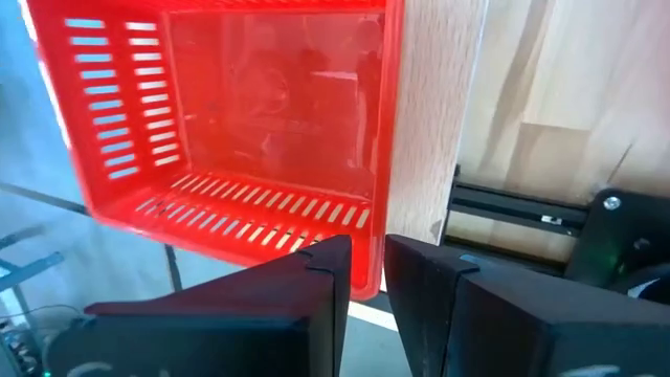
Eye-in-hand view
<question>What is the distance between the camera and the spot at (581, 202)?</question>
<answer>About 10.2 inches.</answer>
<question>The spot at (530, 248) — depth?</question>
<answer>About 11.1 inches.</answer>
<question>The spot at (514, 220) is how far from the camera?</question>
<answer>About 10.7 inches.</answer>
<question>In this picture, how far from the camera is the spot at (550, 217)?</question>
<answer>About 10.3 inches.</answer>
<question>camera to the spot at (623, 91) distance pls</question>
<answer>About 8.9 inches.</answer>
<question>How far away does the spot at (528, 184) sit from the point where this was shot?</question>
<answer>About 10.7 inches.</answer>
